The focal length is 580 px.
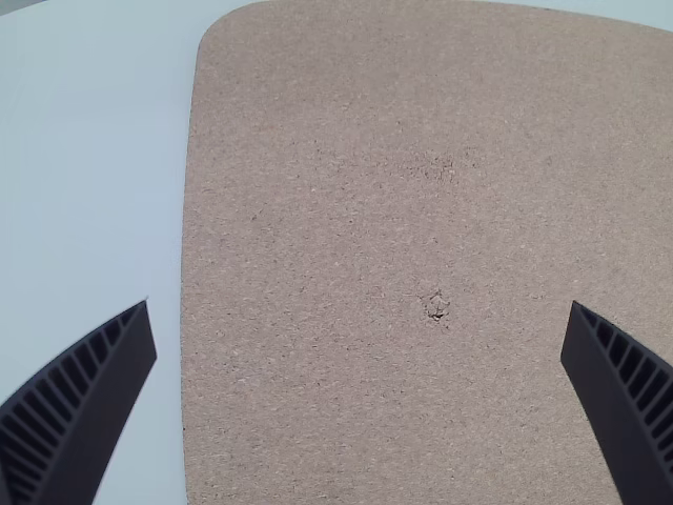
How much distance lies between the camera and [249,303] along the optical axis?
10.38 inches

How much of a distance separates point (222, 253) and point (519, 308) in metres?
0.145

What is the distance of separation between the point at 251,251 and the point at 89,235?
0.089 m

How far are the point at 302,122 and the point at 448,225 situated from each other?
9.1 centimetres

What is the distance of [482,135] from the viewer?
29.4 centimetres

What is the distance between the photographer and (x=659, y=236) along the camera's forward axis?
0.939 feet

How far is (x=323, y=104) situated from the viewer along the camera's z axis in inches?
11.56

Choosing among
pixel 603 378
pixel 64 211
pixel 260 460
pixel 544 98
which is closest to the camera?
pixel 603 378

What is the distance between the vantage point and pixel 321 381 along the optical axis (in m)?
0.255

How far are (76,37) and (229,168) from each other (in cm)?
15.5

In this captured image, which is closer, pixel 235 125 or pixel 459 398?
pixel 459 398

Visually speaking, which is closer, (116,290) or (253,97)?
(116,290)

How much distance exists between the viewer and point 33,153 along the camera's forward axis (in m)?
0.279

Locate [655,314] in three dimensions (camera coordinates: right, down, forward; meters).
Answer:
(0.157, 0.027, 0.274)

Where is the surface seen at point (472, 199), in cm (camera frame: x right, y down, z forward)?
(5.5, -3.2, 28.4)

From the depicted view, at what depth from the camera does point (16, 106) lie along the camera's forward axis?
0.287 m

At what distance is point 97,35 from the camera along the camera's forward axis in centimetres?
30.2

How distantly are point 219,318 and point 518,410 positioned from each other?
14.6cm

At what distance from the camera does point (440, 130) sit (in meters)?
0.293

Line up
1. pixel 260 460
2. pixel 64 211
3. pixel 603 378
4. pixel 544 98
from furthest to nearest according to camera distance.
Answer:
pixel 544 98, pixel 64 211, pixel 260 460, pixel 603 378

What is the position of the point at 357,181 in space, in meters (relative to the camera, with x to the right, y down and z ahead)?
(-0.003, -0.040, 0.283)

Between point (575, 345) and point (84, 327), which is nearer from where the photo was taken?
point (575, 345)

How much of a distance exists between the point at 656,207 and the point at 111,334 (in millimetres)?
289
